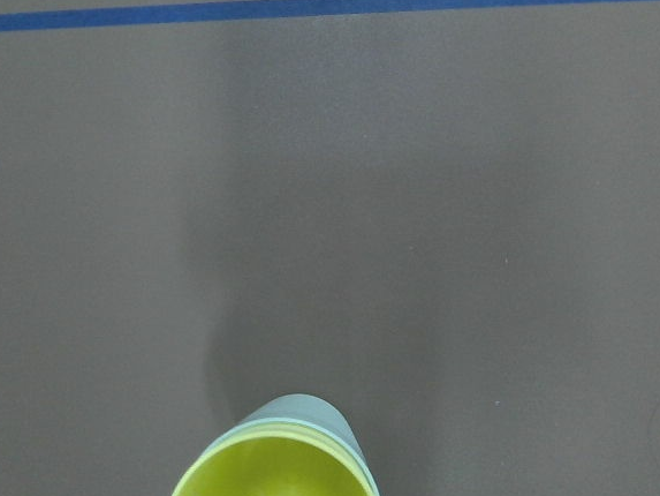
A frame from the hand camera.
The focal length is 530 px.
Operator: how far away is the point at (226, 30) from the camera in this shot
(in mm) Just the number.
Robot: 295
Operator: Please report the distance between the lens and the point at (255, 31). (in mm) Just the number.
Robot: 295
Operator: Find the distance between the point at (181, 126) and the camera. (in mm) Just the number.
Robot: 294
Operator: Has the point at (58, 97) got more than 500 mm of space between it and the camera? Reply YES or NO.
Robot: NO
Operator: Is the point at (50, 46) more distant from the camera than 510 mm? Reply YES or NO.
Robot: NO
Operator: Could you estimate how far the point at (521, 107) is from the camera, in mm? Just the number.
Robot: 290
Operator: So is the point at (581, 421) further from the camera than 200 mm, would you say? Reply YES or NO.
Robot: YES
